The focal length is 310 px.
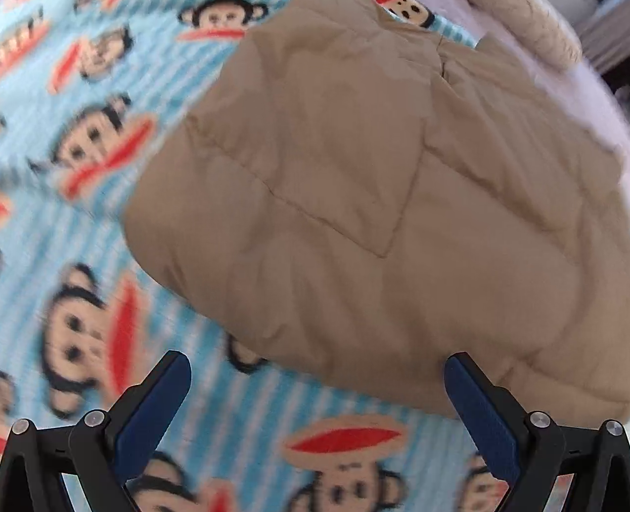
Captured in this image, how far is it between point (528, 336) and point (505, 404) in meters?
0.079

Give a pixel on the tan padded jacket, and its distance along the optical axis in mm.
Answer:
(387,205), 140 mm

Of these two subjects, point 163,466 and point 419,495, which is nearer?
point 163,466

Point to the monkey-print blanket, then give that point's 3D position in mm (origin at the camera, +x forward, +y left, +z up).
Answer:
(66, 165), at (129, 144, 54)

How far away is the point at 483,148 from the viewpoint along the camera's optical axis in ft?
0.500

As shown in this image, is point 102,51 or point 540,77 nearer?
point 102,51

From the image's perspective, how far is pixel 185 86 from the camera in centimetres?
16.4

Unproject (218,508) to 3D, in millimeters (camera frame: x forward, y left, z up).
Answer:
(110, 49, -128)

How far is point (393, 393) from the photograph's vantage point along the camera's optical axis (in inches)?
5.18

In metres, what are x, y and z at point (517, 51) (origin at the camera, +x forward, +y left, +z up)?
(0.342, -0.338, 0.349)

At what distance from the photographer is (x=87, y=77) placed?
0.147 meters

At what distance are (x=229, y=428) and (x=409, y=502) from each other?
122 millimetres

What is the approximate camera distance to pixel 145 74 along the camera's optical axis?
0.160 m

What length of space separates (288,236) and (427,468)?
0.163 meters

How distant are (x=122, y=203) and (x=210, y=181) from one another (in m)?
0.056

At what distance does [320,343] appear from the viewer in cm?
12.8

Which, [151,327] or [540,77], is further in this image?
[540,77]

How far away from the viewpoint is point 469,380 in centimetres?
9.1

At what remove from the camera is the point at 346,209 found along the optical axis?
139mm
